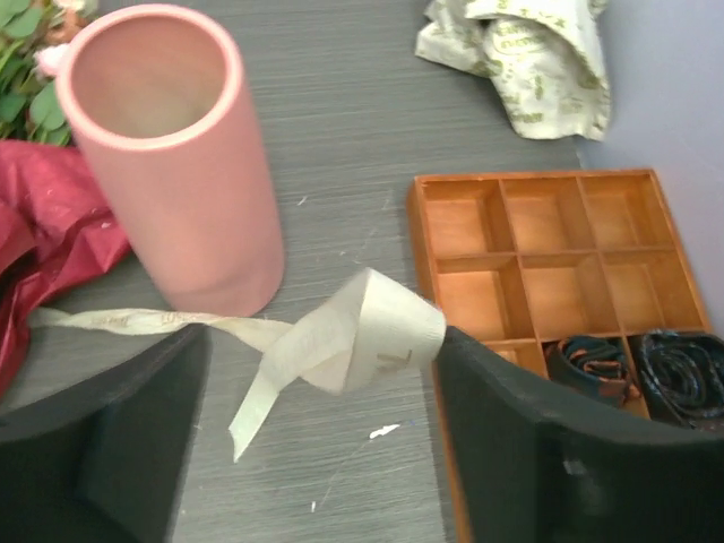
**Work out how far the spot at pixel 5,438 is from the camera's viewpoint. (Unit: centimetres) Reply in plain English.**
Approximately 6.0 cm.

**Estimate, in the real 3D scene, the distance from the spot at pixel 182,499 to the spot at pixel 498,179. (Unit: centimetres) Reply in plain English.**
approx 42.3 cm

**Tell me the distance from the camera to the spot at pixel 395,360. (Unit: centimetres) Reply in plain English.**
14.9 cm or so.

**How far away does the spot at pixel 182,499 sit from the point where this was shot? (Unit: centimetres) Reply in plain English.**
Around 40.7 cm.

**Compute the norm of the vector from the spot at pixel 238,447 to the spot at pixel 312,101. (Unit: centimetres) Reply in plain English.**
Somewhere around 38.4 cm.

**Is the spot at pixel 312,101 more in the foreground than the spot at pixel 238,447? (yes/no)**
No

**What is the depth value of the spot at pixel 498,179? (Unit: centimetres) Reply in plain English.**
Estimated at 50.8 cm.

